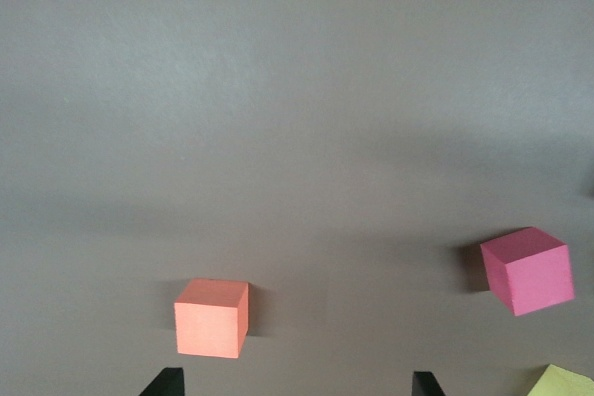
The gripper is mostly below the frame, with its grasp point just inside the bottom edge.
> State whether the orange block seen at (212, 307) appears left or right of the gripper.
left
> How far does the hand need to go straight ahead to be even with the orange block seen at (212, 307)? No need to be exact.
8 in
